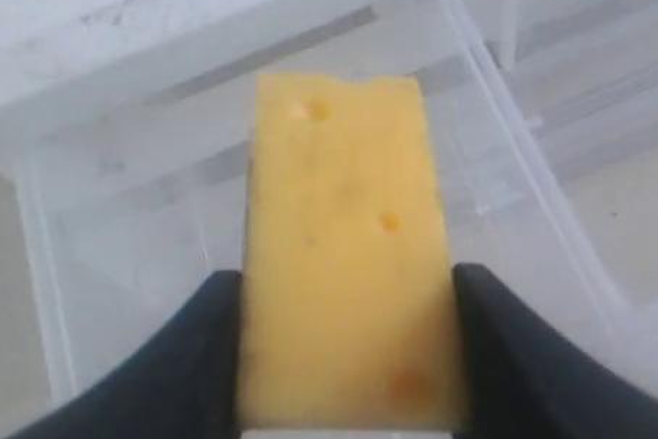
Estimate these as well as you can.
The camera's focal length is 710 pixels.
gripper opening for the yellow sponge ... 3.3 cm
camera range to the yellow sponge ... 11.5 cm
